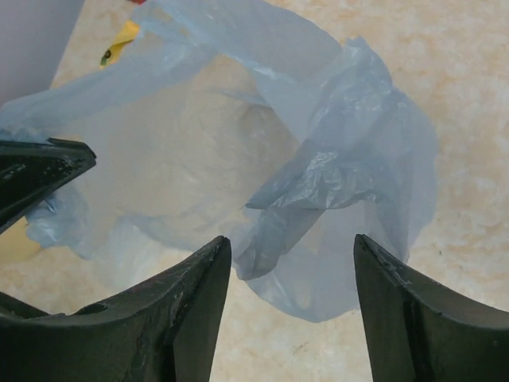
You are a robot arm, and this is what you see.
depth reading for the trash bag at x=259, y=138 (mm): 523
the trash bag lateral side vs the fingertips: left
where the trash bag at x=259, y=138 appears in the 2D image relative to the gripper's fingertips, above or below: above
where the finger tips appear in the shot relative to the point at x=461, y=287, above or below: above
